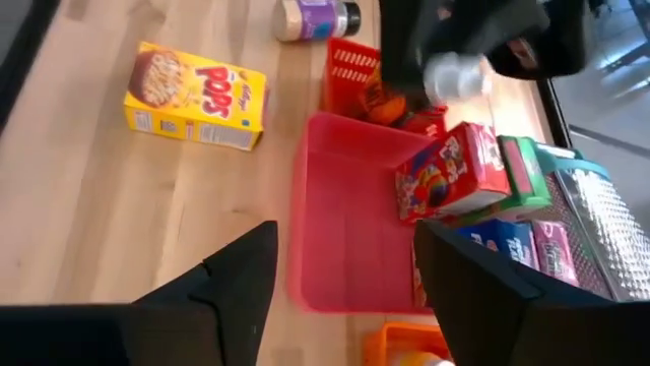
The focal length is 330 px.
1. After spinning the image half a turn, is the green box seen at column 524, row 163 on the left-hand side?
yes
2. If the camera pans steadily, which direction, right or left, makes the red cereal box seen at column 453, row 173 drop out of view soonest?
left
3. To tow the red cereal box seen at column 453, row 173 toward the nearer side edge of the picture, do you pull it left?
no
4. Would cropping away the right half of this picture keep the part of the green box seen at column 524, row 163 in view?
no
